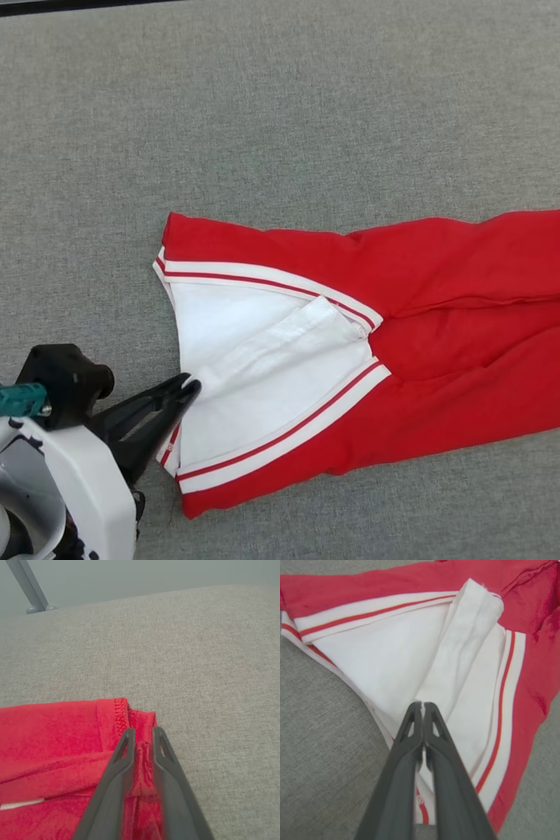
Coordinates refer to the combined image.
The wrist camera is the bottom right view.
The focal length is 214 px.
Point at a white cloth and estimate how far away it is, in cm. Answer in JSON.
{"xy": [393, 670], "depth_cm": 14.3}
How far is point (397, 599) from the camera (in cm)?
15.7
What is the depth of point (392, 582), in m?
0.162
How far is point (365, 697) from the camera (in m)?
0.133
